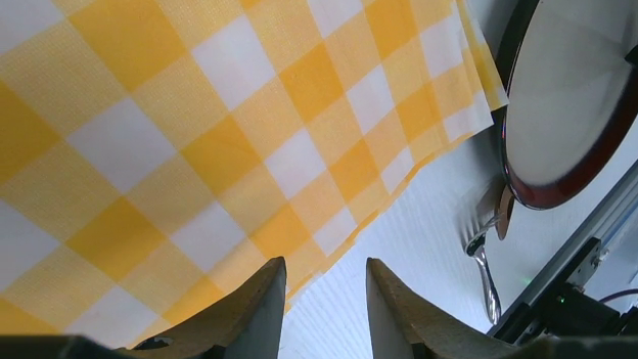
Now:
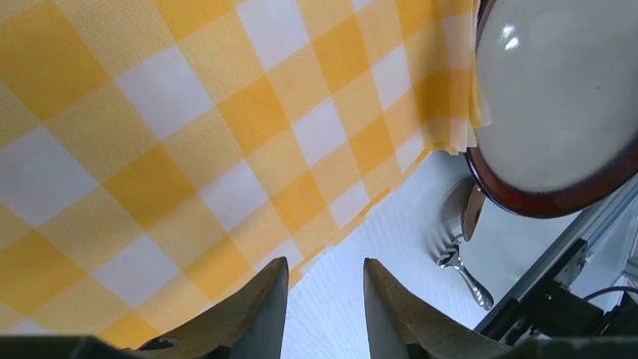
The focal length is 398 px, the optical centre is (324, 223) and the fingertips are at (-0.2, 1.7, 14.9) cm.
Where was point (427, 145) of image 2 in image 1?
[417, 161]
